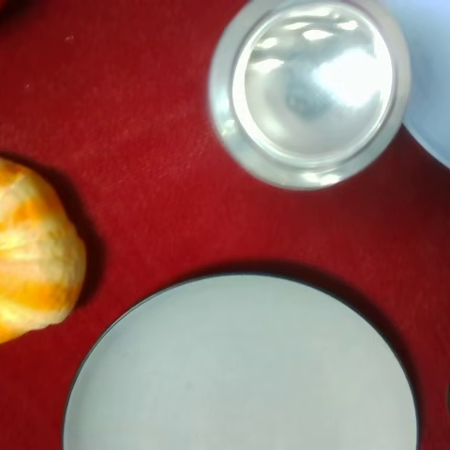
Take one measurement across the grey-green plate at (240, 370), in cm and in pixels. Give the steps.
Physical size ≈ 19.6 cm
Opposite edges: (83, 360), (400, 360)
Size in the image = 400 − 83 = 317 px
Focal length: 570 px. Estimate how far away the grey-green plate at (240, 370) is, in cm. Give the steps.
Depth = focal length × physical size ÷ size in the image = 570 × 19.6 ÷ 317 = 35.2 cm
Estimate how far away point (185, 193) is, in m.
0.355
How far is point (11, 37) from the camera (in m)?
0.341
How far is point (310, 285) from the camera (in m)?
0.345
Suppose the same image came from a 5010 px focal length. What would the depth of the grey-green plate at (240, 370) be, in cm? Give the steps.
Depth = focal length × physical size ÷ size in the image = 5010 × 19.6 ÷ 317 = 309.8 cm
